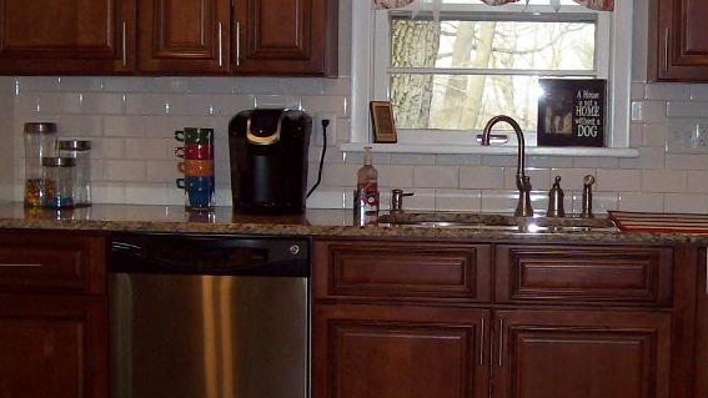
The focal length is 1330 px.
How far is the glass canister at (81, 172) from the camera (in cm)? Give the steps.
Edge pixels: (76, 138), (76, 206)
Physical size ≈ 22.7 cm
Apparent size = 206 − 138 = 68 px
Depth = focal length × physical size ÷ apparent size = 1330 × 22.7 ÷ 68 = 444.0 cm
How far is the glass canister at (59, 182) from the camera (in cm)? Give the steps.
Edge pixels: (59, 155), (59, 210)
Physical size ≈ 17.9 cm
Apparent size = 210 − 155 = 55 px
Depth = focal length × physical size ÷ apparent size = 1330 × 17.9 ÷ 55 = 432.9 cm
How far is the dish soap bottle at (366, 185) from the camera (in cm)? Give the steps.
Edge pixels: (367, 146), (365, 224)
Physical size ≈ 23.6 cm
Apparent size = √((367 − 365)² + (224 − 146)²) = 78 px
Depth = focal length × physical size ÷ apparent size = 1330 × 23.6 ÷ 78 = 402.4 cm
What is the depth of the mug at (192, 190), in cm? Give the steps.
Edge pixels: (176, 187), (215, 187)
Physical size ≈ 13.2 cm
Apparent size = 215 − 176 = 39 px
Depth = focal length × physical size ÷ apparent size = 1330 × 13.2 ÷ 39 = 450.2 cm
